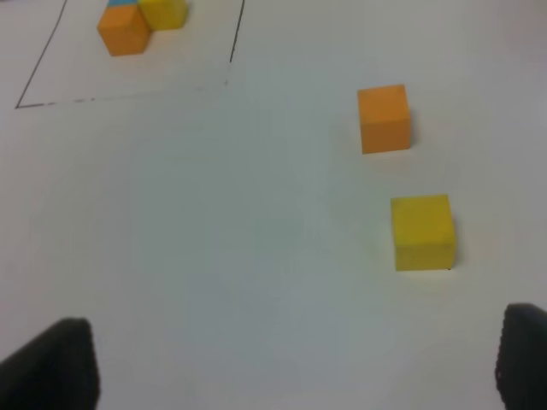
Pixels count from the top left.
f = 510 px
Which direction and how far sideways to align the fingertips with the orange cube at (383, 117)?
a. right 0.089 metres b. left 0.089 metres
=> a.
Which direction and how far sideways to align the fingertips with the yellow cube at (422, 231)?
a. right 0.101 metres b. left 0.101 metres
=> a.
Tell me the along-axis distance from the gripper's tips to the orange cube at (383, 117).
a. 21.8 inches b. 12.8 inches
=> b.
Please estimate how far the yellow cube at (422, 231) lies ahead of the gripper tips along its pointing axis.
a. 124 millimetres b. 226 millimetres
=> b.
